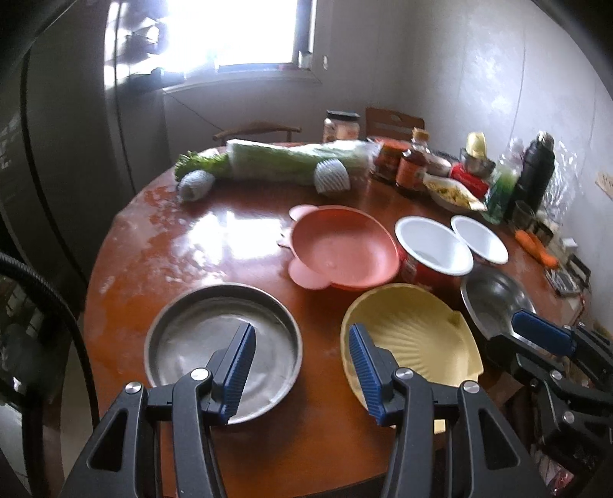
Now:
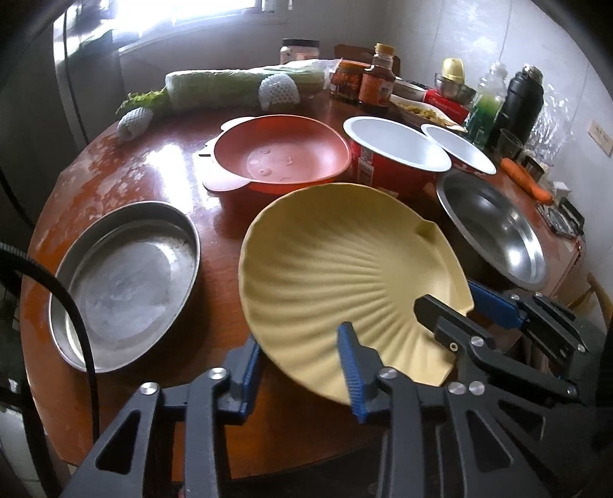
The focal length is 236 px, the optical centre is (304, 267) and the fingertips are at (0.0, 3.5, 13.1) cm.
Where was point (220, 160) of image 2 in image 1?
[297, 253]
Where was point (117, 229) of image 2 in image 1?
[207, 302]
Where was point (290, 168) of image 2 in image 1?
[351, 263]
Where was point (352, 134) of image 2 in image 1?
[401, 240]
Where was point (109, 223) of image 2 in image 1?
[200, 296]
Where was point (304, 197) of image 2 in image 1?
[373, 299]
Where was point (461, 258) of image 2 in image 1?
[473, 338]
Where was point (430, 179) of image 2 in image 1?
[456, 278]
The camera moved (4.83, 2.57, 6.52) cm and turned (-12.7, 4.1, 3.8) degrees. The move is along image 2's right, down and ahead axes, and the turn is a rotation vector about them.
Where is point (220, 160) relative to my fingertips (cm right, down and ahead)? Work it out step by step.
In image 1: (297, 253)
Lens distortion: too large to triangulate
Estimated depth ≈ 19.2 cm
Right of the camera ≈ -7.8 cm
Down from the camera ≈ -10.0 cm
Offset = (right, down, depth) − fingertips = (-7.8, -10.0, 19.2) − (0.0, 3.5, 13.1) = (-7.8, -13.5, 6.1) cm
Would closing now pinch that exact spot? no
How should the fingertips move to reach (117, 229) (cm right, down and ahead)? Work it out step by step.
In image 1: (207, 302)
Lens distortion: too large to triangulate
Estimated depth ≈ 15.2 cm
Right of the camera ≈ -16.0 cm
Down from the camera ≈ -3.3 cm
Offset = (right, down, depth) − fingertips = (-16.0, -3.3, 15.2) − (0.0, 3.5, 13.1) = (-16.0, -6.8, 2.1) cm
Would closing now pinch that exact spot? no
